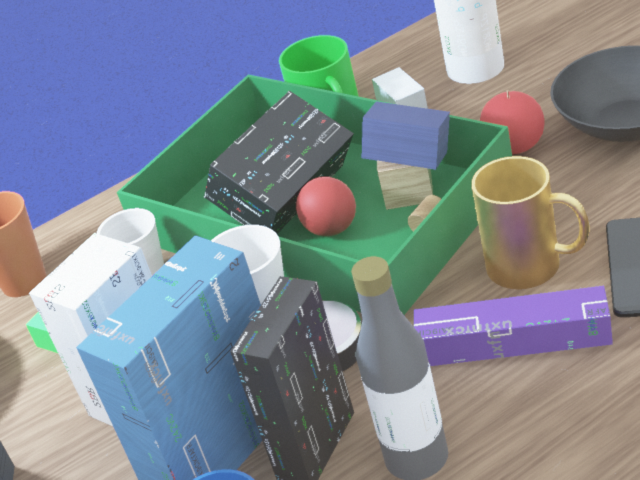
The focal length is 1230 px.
Query: Which is the more faraway one, the box near (179, 365) or the cup near (18, 248)? Return JSON.
Result: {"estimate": "cup"}
Query: From the camera, how far is the bottle near (397, 378) (feet)? Return JSON.
Result: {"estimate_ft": 3}
Query: What distance separates the surface at (625, 65) from the camera (feet)? Return JSON.
Result: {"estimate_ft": 5}
Query: the depth at the surface at (181, 89) (feet)? Return JSON.
Result: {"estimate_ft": 10}
